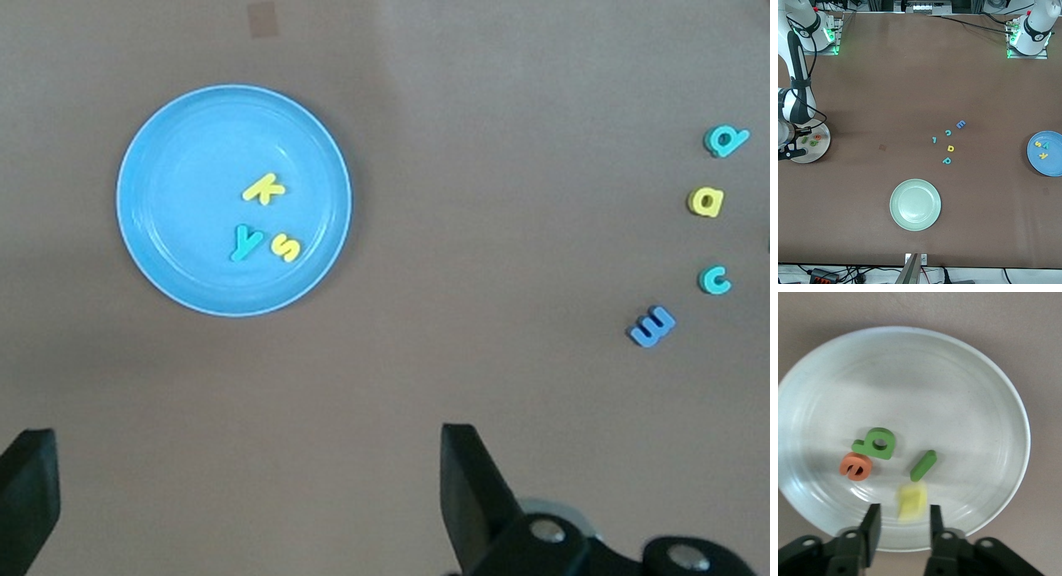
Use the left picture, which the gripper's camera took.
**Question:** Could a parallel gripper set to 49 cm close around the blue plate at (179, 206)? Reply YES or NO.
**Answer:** YES

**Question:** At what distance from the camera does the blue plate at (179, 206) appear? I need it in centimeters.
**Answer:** 56.6

